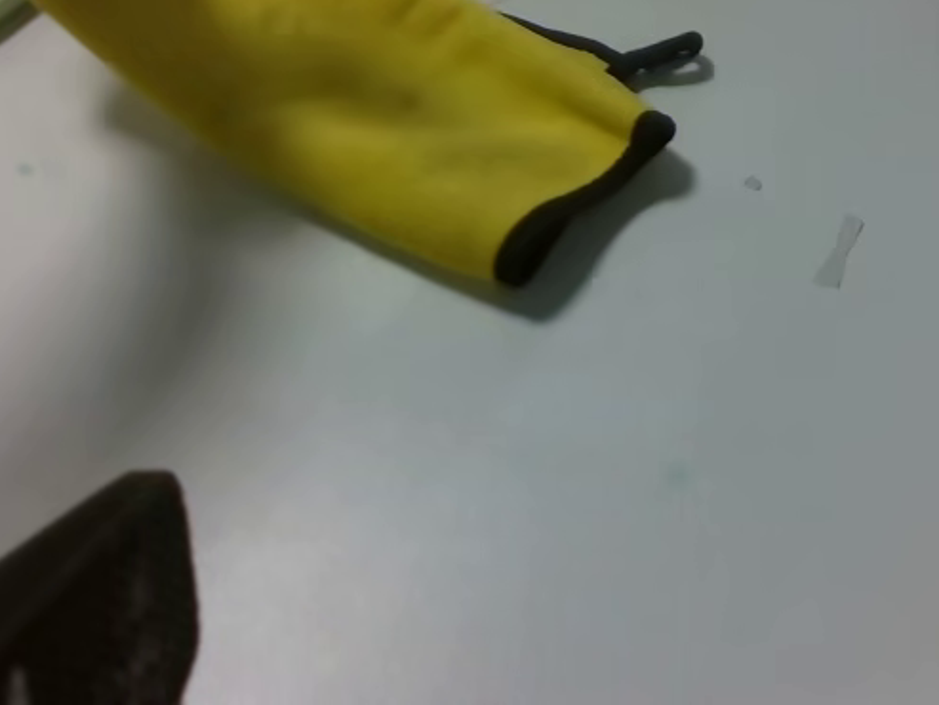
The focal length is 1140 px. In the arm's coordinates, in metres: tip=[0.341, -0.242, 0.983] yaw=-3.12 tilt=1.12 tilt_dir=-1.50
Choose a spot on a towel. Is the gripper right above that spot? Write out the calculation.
Towel: at (345, 79)
Spot straight below the gripper: below the picture
Gap right in the picture ~ -0.130 m
Gap up in the picture ~ 0.329 m
Picture right, in the arm's axes = (cos(yaw), sin(yaw)) = (cos(-3.12), sin(-3.12)) = (-1.000, -0.022)
Picture up, in the arm's axes = (-sin(yaw), cos(yaw)) = (0.022, -1.000)
Move = gap right * picture right + gap up * picture up = -0.130 * (-1.000, -0.022) + 0.329 * (0.022, -1.000) = (0.137, -0.326) m
Goal = tip + move = (0.341, -0.242) + (0.137, -0.326) = (0.478, -0.568) m
Length of the move = sqrt(0.137**2 + (-0.326)**2) = 0.354 m
Lined up (within 0.02 m)? 0.354 >= 0.02, so no
